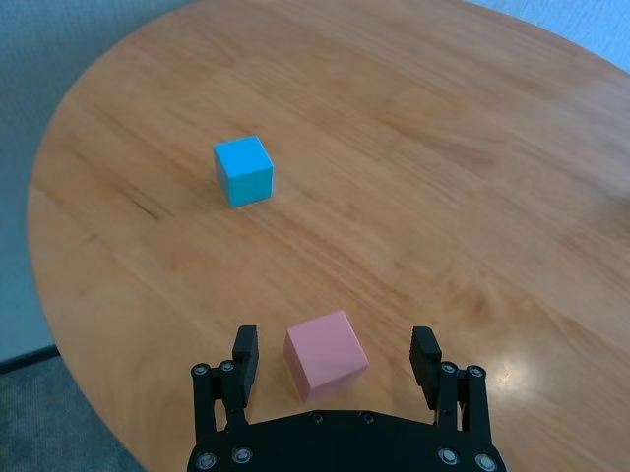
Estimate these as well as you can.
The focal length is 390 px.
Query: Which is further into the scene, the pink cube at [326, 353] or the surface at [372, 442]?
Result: pink cube at [326, 353]
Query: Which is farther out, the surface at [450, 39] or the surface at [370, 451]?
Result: surface at [450, 39]
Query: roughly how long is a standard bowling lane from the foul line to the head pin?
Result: about 18 metres (60 feet)
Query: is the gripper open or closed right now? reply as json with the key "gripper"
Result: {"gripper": "open"}
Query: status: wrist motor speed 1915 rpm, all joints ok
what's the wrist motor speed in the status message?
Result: 1915 rpm
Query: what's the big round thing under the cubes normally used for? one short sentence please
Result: it's a table, used for putting things on or sitting around.
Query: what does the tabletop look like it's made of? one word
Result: wood
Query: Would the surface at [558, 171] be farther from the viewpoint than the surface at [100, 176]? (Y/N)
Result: Y
